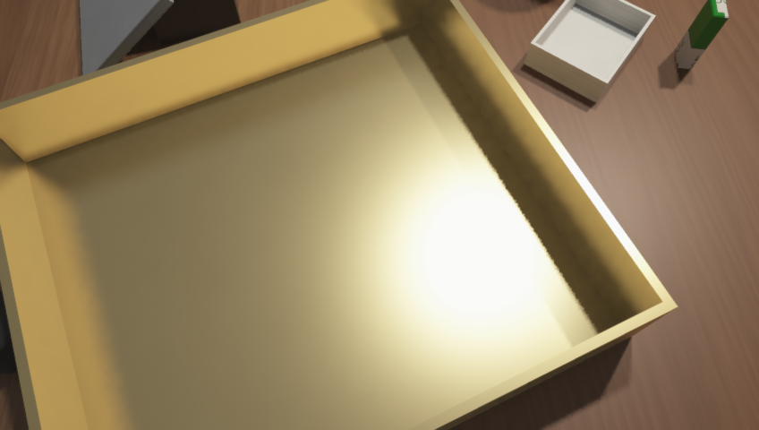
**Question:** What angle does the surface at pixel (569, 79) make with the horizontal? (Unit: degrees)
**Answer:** 90

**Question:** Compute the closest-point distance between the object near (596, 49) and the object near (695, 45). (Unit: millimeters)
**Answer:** 26

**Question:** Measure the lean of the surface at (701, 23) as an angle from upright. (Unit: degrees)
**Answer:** 0

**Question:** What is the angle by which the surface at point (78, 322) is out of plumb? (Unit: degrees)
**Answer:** 90

